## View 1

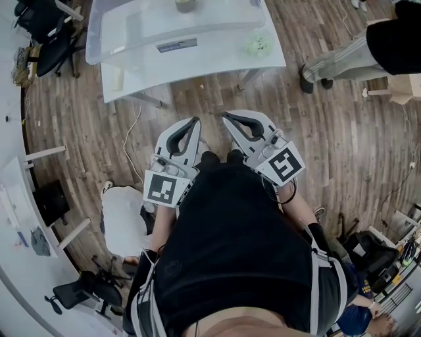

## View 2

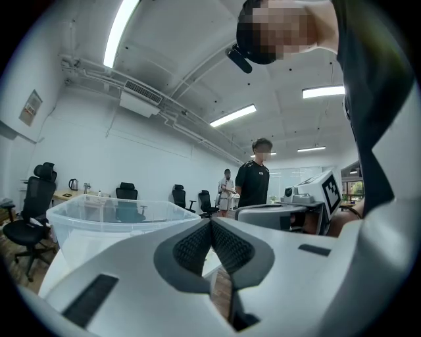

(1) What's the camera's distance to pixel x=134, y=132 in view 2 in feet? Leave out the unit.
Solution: 7.3
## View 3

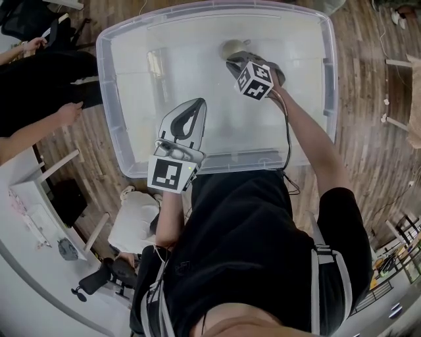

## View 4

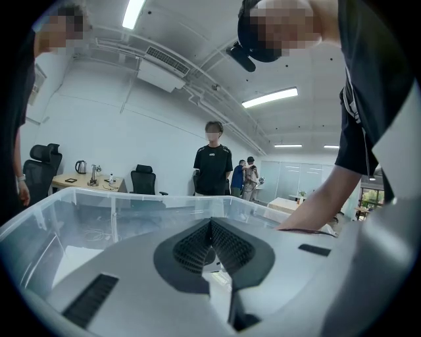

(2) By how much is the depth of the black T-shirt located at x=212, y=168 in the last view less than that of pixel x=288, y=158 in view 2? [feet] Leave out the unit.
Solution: 11.4
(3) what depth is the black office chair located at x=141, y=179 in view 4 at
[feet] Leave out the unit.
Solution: 5.8
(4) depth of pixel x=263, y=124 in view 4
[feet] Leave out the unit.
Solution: 13.8
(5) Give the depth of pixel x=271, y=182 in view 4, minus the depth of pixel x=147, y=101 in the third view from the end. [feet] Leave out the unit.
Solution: 10.5
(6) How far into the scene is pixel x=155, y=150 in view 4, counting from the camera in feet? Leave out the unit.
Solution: 6.9
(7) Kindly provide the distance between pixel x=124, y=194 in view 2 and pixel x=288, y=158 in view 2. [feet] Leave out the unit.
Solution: 23.2
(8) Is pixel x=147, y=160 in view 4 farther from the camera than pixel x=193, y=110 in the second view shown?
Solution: no
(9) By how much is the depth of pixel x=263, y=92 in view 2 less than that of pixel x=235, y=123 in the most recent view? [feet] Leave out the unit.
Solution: 4.9
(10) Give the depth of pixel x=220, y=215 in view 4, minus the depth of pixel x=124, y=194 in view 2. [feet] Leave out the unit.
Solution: -4.4
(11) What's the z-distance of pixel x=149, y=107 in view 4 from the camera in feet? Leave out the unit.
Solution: 6.2
